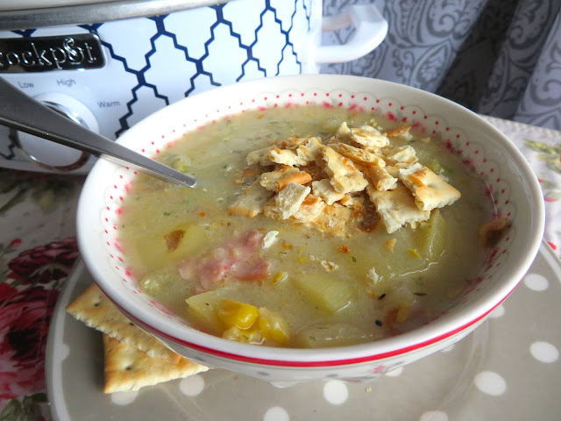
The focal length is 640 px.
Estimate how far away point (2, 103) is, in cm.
21.6
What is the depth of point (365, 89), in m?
0.282
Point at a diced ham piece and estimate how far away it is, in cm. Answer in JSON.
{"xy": [228, 262], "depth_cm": 21.3}
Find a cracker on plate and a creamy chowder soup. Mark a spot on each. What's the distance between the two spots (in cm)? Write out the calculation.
Cracker on plate: at (116, 323), depth ~ 22.5 cm
Creamy chowder soup: at (306, 229), depth ~ 22.2 cm
Difference in the image plane ~ 7.4 cm
Depth difference = 22.5 - 22.2 = 0.3 cm
Distance = sqrt(difference in the image plane**2 + depth difference**2) = sqrt(7.4**2 + 0.3**2) = 7.4 cm
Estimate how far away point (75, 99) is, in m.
0.252
